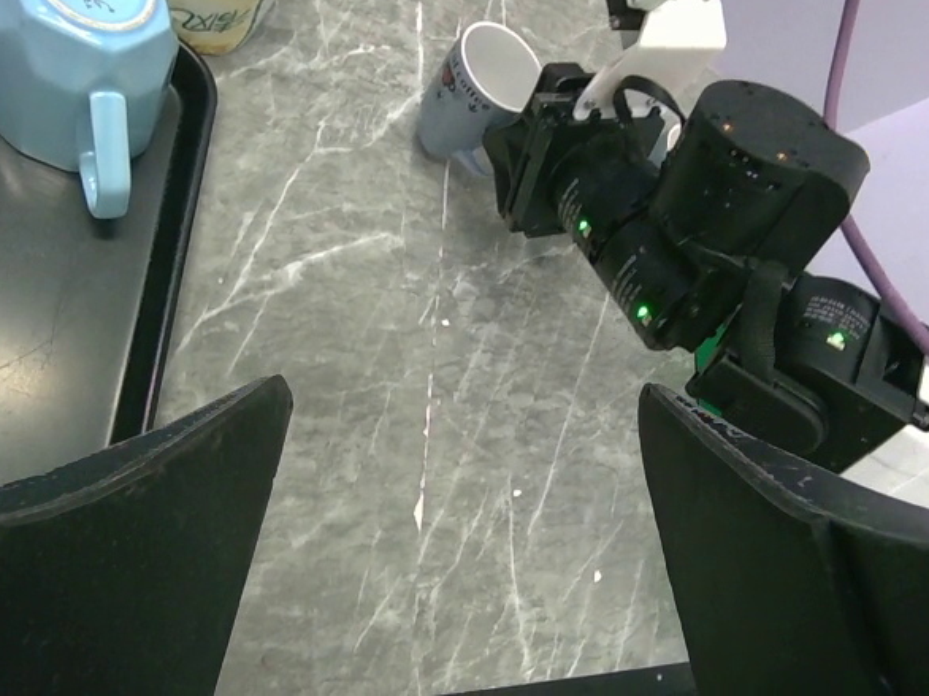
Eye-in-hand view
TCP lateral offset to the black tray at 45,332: Left by 22.6 centimeters.
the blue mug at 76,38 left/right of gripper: Left.
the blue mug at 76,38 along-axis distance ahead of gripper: 17.5 centimeters.
